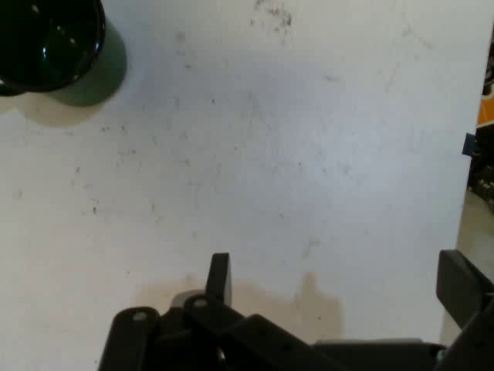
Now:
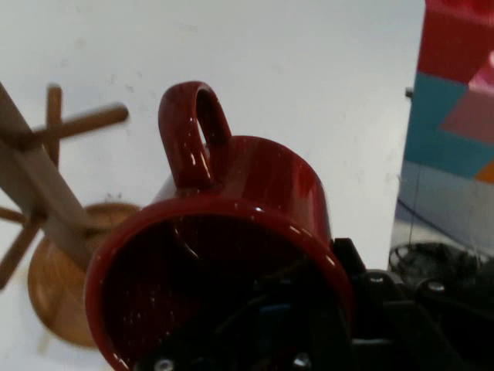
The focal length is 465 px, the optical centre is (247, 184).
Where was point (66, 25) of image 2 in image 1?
out of view
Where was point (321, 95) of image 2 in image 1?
out of view
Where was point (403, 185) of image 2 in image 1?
out of view
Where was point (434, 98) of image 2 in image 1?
out of view
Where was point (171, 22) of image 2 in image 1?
out of view
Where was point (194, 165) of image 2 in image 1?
out of view
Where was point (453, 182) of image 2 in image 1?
out of view
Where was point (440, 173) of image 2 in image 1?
out of view
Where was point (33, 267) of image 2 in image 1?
out of view
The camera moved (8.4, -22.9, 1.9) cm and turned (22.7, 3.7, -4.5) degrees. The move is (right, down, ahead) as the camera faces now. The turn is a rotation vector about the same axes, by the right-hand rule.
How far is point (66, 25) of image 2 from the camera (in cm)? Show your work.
In image 1: out of view, so can't triangulate
Depth ≈ 61.8 cm
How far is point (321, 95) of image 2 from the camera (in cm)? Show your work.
In image 1: out of view, so can't triangulate
Depth ≈ 58.7 cm
